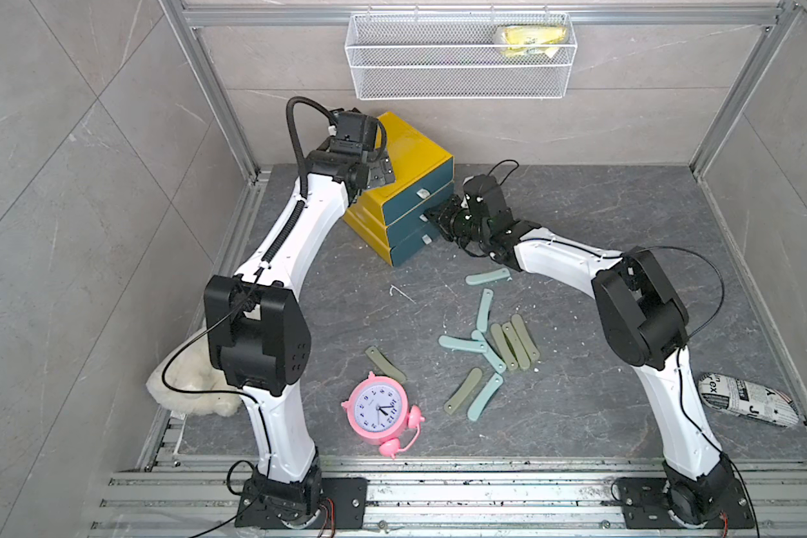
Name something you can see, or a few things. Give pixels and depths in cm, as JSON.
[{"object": "mint knife", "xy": [476, 409], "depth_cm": 84.4}, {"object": "mint knife", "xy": [479, 278], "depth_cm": 100.7}, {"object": "white wire mesh basket", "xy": [494, 55], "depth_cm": 91.2}, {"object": "yellow sponge in basket", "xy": [519, 40], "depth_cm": 86.5}, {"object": "mint knife diagonal", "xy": [494, 362], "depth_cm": 89.8}, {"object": "mint knife vertical", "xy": [483, 313], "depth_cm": 96.2}]
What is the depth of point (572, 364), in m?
0.901
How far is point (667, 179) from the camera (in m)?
1.212
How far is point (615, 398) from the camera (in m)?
0.862
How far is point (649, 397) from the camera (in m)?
0.635
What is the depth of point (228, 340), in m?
0.506
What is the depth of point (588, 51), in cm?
101.1
